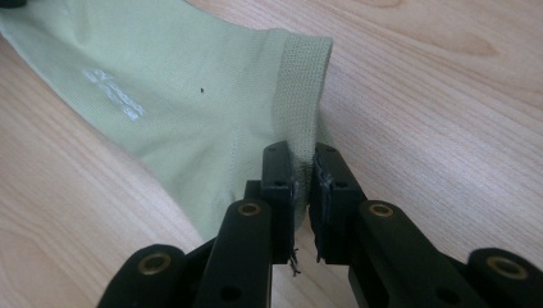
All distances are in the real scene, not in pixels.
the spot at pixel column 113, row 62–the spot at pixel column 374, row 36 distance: 5.3 in
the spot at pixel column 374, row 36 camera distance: 5.5 in
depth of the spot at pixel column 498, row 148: 5.0 in
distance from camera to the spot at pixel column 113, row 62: 5.6 in
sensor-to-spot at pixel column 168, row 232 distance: 5.4 in
